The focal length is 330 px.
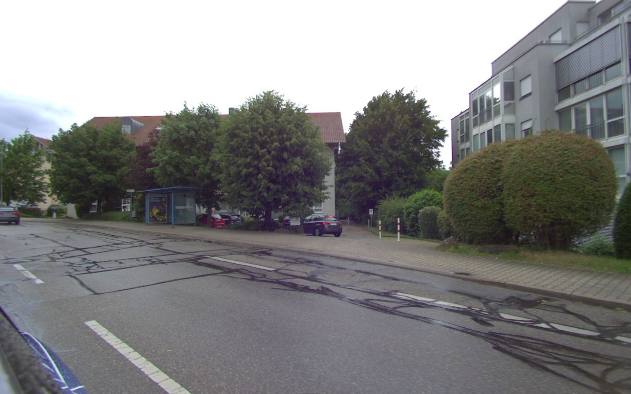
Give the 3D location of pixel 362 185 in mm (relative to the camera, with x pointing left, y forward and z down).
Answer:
(-5045, 31861, -1035)

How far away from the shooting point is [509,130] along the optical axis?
21923mm

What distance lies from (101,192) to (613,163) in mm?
32961

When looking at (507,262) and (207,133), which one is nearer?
(507,262)

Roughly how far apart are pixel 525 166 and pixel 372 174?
2240 cm

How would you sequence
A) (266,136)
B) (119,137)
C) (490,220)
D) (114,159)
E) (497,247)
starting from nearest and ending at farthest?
1. (490,220)
2. (497,247)
3. (266,136)
4. (114,159)
5. (119,137)

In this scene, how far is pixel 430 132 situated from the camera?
3074 cm

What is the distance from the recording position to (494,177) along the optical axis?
9369 millimetres

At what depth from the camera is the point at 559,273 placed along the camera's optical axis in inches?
281

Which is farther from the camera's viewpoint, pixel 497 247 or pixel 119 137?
pixel 119 137

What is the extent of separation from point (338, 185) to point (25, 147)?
4096cm

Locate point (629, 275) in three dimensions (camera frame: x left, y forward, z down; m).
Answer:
(-6.39, 6.57, 1.56)

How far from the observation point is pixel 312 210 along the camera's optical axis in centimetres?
1943

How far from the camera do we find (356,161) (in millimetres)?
35948

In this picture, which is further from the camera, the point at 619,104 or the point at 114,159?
the point at 114,159

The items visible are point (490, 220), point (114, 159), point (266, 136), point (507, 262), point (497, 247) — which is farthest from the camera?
point (114, 159)

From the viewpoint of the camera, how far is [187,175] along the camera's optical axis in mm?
19959

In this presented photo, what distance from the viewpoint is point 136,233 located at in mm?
20349

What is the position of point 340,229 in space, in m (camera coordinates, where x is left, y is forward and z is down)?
(-1.91, 21.17, 2.09)

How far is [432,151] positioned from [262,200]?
854 inches

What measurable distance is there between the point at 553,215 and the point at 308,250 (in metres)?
7.20

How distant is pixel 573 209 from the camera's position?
7680 mm

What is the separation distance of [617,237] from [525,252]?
2874 millimetres
